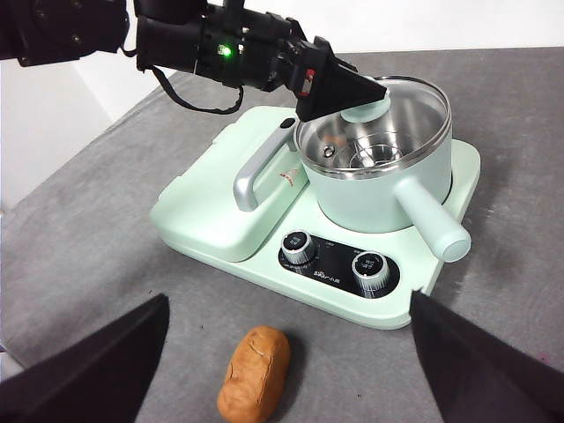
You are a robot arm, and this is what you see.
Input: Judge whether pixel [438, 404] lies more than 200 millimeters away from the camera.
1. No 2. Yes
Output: 1. No
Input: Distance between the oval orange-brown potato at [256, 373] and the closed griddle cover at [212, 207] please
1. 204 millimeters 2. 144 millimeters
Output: 1. 204 millimeters
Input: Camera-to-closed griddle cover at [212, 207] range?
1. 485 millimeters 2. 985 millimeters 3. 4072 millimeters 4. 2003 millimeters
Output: 1. 485 millimeters
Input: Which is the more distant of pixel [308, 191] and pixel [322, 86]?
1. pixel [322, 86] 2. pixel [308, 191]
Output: 2. pixel [308, 191]
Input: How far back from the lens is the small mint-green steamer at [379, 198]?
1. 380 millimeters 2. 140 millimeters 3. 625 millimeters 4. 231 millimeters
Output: 1. 380 millimeters
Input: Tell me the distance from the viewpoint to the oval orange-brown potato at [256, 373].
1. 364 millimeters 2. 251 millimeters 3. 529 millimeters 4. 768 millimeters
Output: 1. 364 millimeters
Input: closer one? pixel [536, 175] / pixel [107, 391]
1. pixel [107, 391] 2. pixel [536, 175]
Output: 1. pixel [107, 391]
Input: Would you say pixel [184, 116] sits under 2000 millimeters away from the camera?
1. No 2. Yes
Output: 2. Yes
